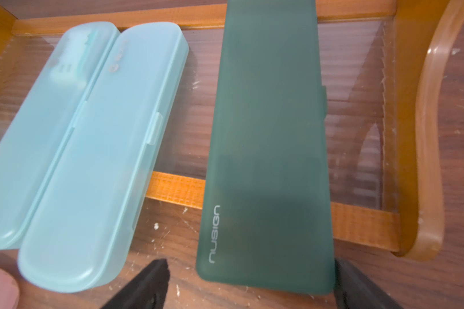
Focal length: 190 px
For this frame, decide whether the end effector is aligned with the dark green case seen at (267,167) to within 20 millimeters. no
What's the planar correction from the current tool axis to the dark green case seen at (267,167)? right 15 millimeters / up 34 millimeters
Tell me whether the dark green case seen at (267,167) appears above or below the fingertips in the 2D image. above
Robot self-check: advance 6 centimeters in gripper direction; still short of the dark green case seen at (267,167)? no
